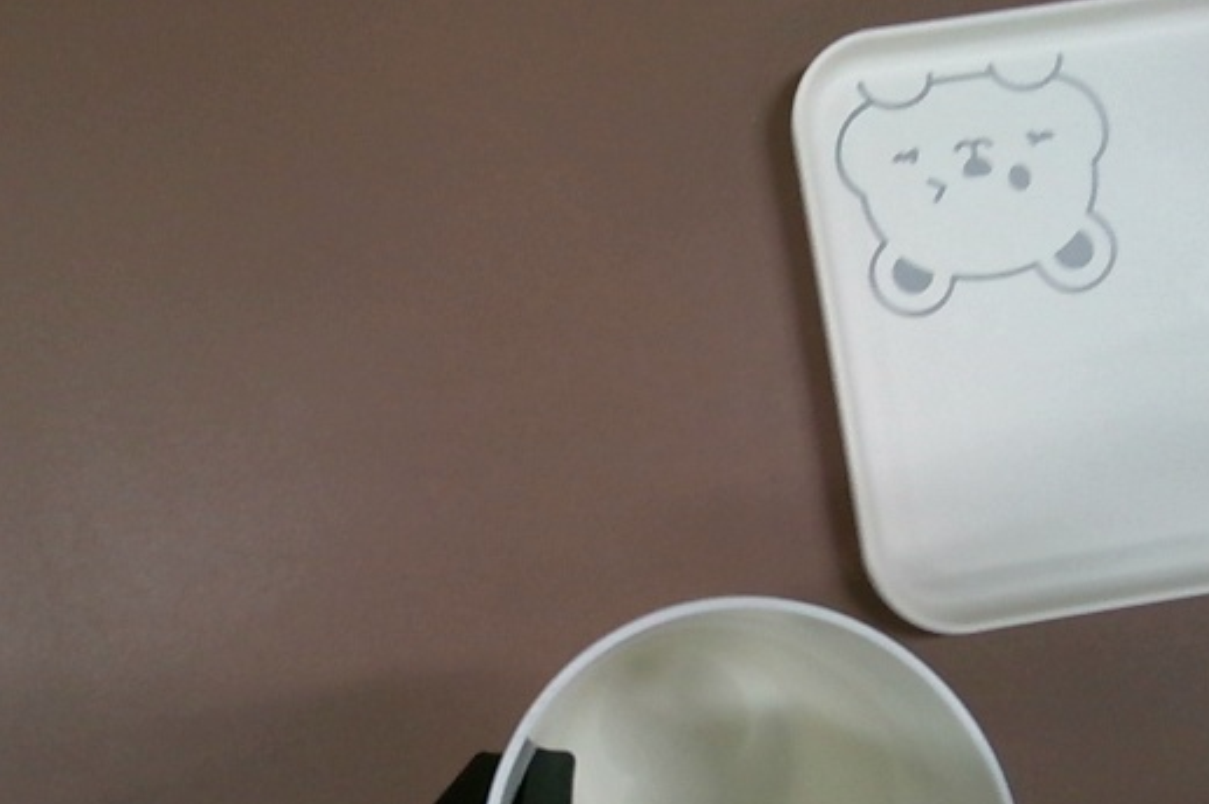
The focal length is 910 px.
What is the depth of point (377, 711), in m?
0.331
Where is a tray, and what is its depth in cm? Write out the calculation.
Pixel: (1055, 192)
Opposite edges: (1043, 7), (1132, 603)
Size in pixels = sqrt((1132 - 1043)**2 + (603 - 7)**2) = 603 px
Physical size ~ 22.2 cm
Depth = focal length * physical size / size in pixels = 910 * 22.2 / 603 = 33.5 cm
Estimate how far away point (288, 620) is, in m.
0.332
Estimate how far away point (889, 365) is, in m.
0.334
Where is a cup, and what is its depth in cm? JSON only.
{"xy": [749, 735], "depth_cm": 20.3}
